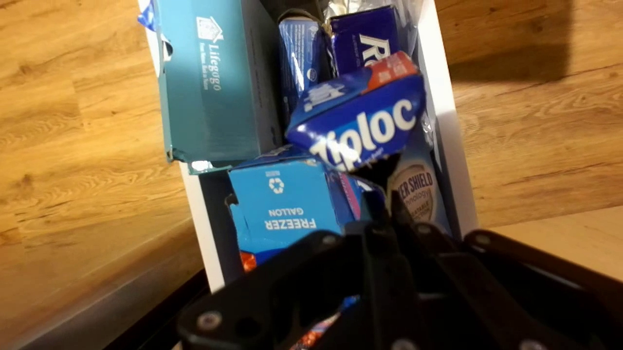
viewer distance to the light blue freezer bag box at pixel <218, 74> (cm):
31.3
